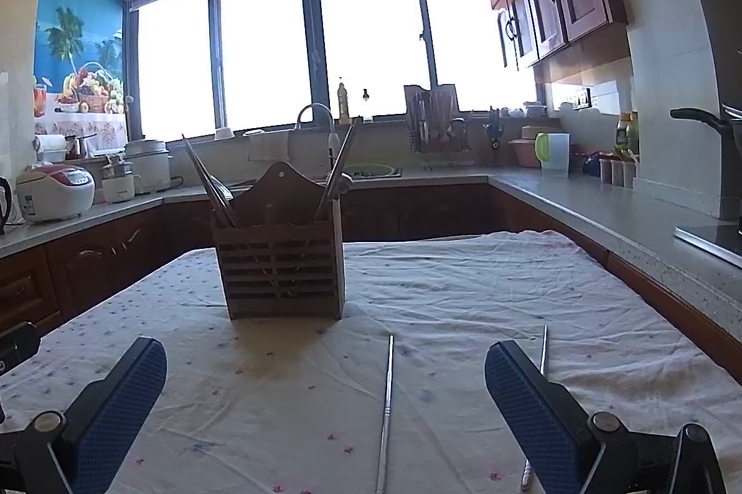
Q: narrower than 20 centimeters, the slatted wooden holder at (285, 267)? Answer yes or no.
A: Yes
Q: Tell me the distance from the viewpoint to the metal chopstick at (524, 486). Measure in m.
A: 0.166 meters
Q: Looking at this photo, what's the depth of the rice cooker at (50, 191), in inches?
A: 45.3 inches
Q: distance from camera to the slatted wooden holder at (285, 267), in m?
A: 0.441 meters
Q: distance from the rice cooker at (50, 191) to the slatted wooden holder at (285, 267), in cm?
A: 120.9 centimeters
